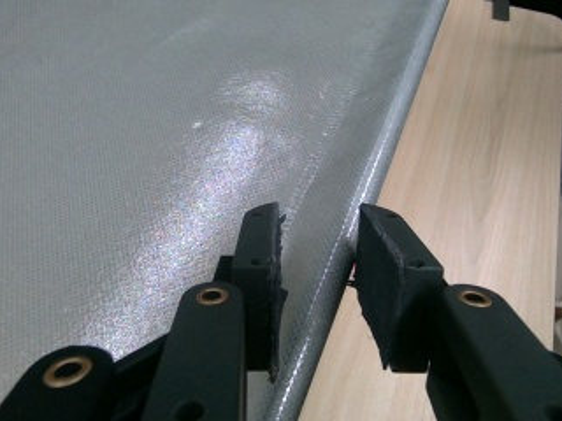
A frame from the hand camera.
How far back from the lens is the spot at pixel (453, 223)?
34 cm
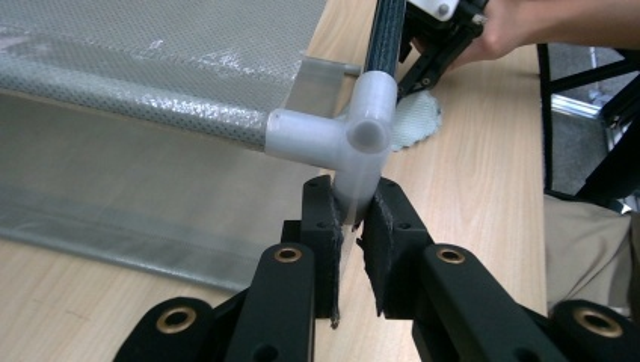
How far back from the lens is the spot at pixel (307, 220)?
8 cm
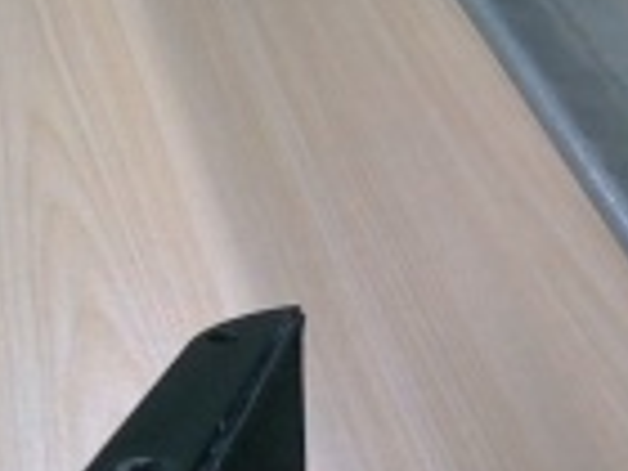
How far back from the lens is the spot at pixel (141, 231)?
30 cm
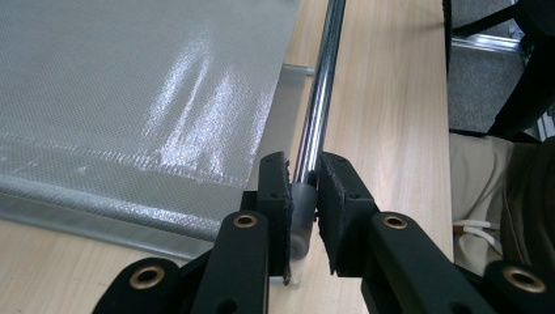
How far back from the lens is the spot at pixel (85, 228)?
30 cm
